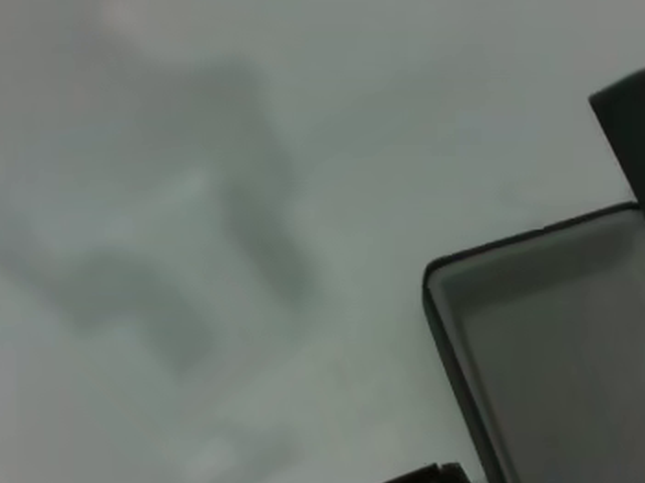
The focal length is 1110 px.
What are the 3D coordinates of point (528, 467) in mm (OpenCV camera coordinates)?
(51, 56, 271)

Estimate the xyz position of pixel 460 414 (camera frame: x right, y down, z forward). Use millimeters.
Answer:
(34, 43, 276)

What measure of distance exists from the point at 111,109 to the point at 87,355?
75mm

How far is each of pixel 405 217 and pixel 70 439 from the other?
10.4 centimetres

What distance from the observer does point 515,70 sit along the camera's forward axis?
319mm

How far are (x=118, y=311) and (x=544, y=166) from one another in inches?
4.76

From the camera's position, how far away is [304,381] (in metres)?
0.28

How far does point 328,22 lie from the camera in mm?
330

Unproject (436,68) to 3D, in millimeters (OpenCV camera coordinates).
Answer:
(32, -49, 321)

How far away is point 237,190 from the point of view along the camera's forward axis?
0.30 m

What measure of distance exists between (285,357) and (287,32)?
102mm

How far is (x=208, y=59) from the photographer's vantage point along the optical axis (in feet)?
1.07

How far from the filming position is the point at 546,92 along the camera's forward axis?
316 mm

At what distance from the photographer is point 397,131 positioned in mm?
311

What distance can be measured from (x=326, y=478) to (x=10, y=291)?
0.322ft

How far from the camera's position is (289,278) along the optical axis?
0.29 metres

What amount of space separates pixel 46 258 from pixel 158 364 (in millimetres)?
45

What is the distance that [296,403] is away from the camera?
0.901ft
